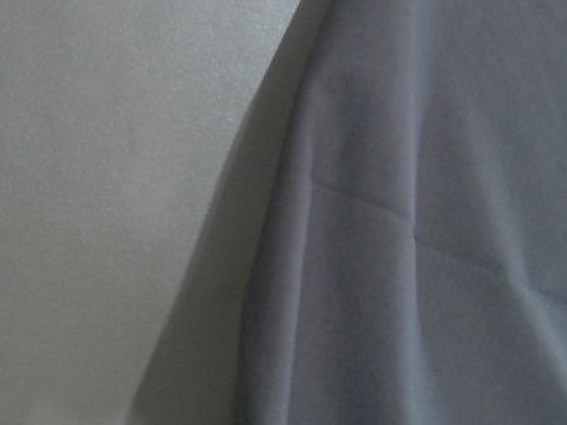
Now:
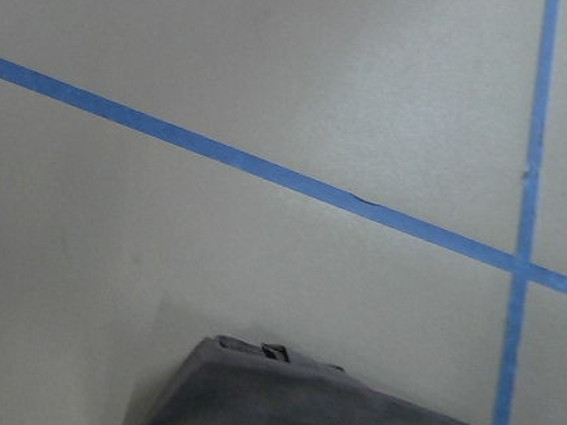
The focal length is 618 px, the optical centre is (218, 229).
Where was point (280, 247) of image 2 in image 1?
out of view
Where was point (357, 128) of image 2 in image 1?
out of view
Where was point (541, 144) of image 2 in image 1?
out of view
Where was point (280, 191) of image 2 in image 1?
out of view
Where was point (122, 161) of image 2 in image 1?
out of view
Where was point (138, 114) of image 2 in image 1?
out of view
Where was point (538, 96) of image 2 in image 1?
out of view
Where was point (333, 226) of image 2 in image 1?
out of view
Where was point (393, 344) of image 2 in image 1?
out of view
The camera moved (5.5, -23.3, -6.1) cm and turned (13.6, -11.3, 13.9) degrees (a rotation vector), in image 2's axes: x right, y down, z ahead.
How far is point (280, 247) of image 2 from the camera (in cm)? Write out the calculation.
Same point in image 1: out of view, so can't triangulate
Depth: about 31.0 cm
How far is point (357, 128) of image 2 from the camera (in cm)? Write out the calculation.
Same point in image 1: out of view, so can't triangulate
Depth: about 33.7 cm
